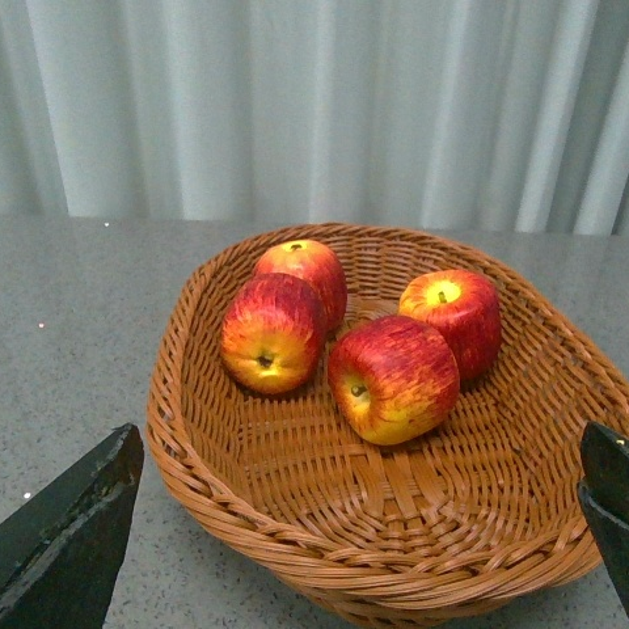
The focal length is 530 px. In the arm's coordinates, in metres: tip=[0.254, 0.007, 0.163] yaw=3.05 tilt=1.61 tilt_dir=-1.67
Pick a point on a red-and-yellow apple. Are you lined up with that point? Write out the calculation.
Red-and-yellow apple: pixel (275, 320)
Going straight down, the gripper lands: below the image
Error right in the image ≈ -0.023 m
Error up in the image ≈ 0.188 m
Image right, in the arm's axes = (cos(yaw), sin(yaw)) = (cos(3.05), sin(3.05)) = (-0.996, 0.091)
Image up, in the arm's axes = (-sin(yaw), cos(yaw)) = (-0.091, -0.996)
Move = error right × image right + error up × image up = -0.023 × (-0.996, 0.091) + 0.188 × (-0.091, -0.996) = (0.006, -0.189) m
New position = tip + move = (0.254, 0.007) + (0.006, -0.189) = (0.260, -0.182) m
Length of the move = √(0.006² + (-0.189)²) = 0.189 m
Lined up (within 0.02 m)? 0.189 ≥ 0.02, so no
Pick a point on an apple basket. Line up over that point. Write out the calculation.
Apple basket: pixel (425, 531)
Going straight down, the gripper lands: below the image
Error right in the image ≈ 0.051 m
Error up in the image ≈ 0.091 m
Image right, in the arm's axes = (cos(yaw), sin(yaw)) = (cos(3.05), sin(3.05)) = (-0.996, 0.091)
Image up, in the arm's axes = (-sin(yaw), cos(yaw)) = (-0.091, -0.996)
Move = error right × image right + error up × image up = 0.051 × (-0.996, 0.091) + 0.091 × (-0.091, -0.996) = (-0.059, -0.086) m
New position = tip + move = (0.254, 0.007) + (-0.059, -0.086) = (0.195, -0.079) m
Length of the move = √((-0.059)² + (-0.086)²) = 0.104 m
Lined up already (within 0.02 m)? 0.104 ≥ 0.02, so no
